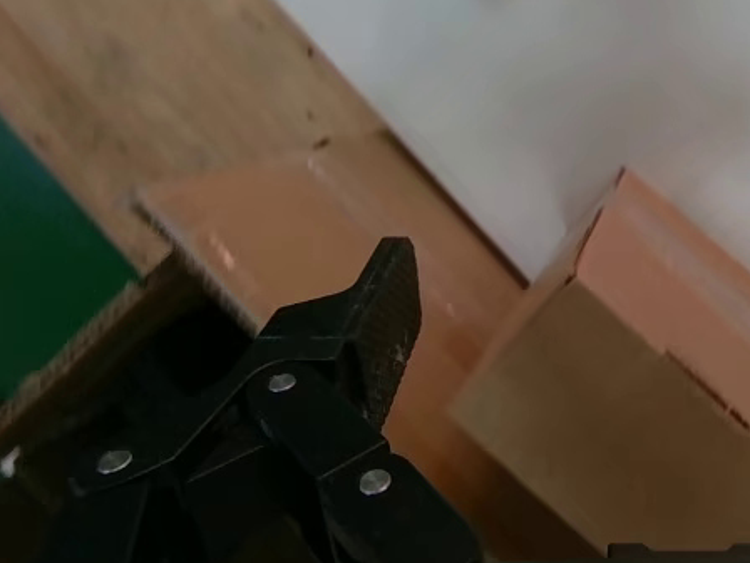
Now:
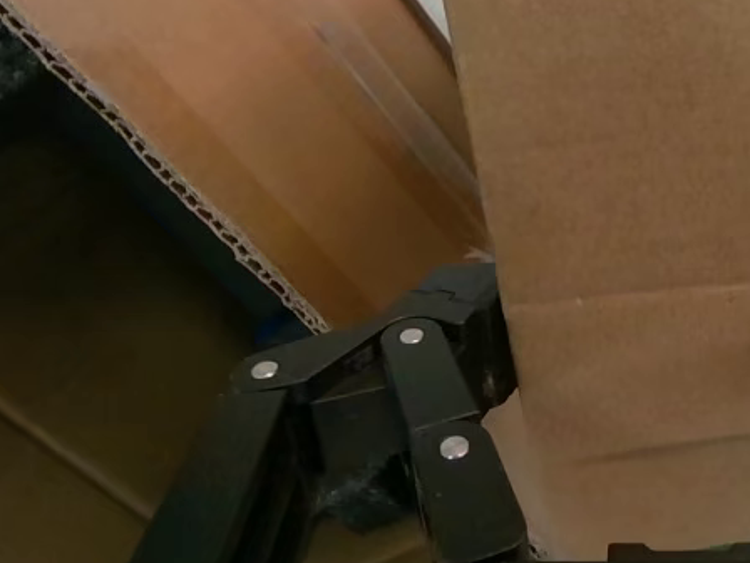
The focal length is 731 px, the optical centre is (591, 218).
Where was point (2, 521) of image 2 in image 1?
out of view
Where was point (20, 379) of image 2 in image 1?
out of view
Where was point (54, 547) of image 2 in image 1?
out of view
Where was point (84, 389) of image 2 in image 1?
out of view
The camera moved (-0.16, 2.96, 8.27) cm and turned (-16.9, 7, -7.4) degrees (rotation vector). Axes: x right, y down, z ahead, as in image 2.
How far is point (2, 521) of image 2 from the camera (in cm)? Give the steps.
Match in image 1: out of view, so can't triangulate
Depth ≈ 35.4 cm
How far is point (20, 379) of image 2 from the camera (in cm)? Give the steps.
Match in image 1: out of view, so can't triangulate
Depth ≈ 38.6 cm
